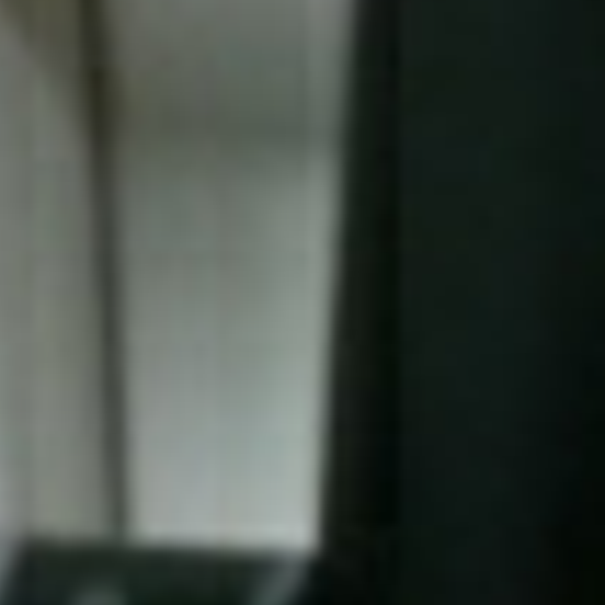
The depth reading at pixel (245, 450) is 11.5 cm.
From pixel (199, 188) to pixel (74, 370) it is 1.4 cm.
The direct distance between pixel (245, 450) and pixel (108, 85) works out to 2.6 cm.
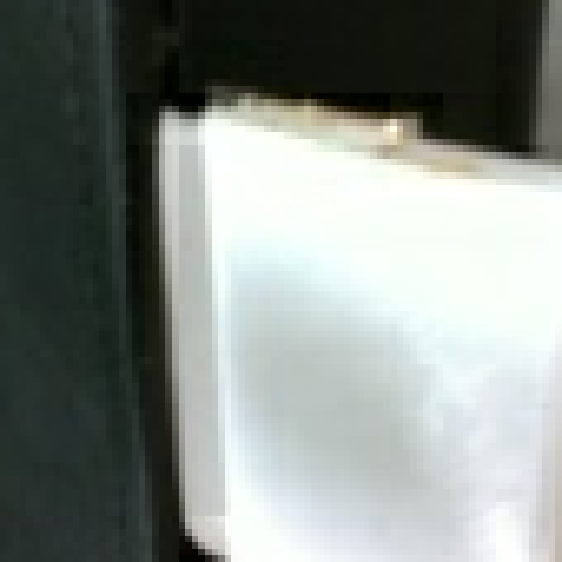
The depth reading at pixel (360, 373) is 6.6 cm.
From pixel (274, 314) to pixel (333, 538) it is 1.7 cm.
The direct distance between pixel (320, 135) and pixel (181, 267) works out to 2.3 cm.
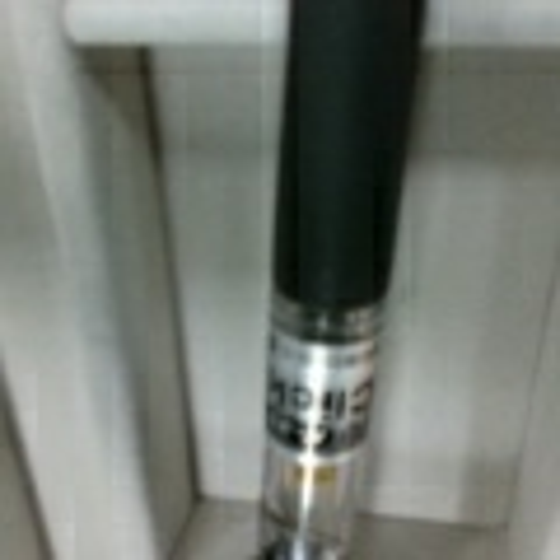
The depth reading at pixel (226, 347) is 10.1 cm.
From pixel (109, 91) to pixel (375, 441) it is 6.2 cm.
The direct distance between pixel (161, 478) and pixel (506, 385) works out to 5.0 cm.
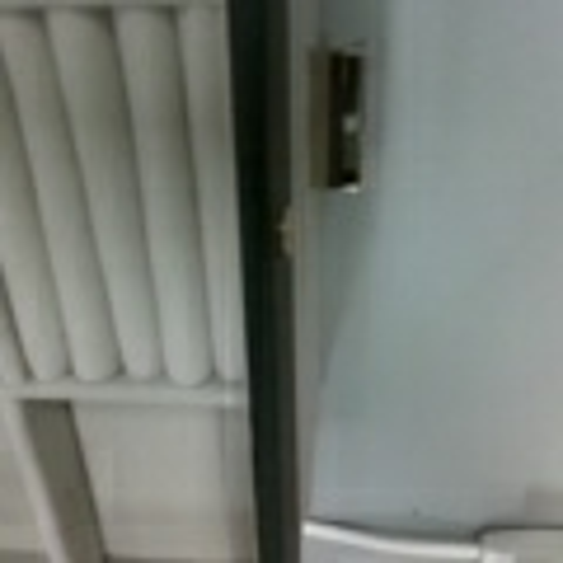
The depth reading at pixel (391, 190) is 23.2 cm.
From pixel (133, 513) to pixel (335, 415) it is 10.1 cm.
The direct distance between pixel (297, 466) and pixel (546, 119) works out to 12.9 cm.
